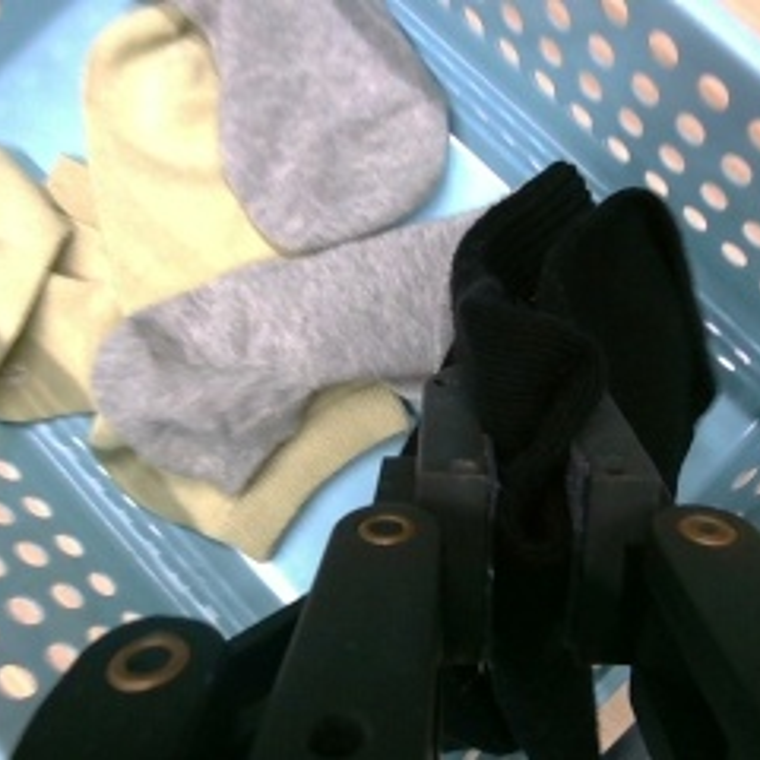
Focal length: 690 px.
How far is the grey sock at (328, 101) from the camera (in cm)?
22.1
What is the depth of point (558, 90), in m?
0.20
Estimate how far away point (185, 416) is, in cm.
19.2
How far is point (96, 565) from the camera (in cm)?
19.9
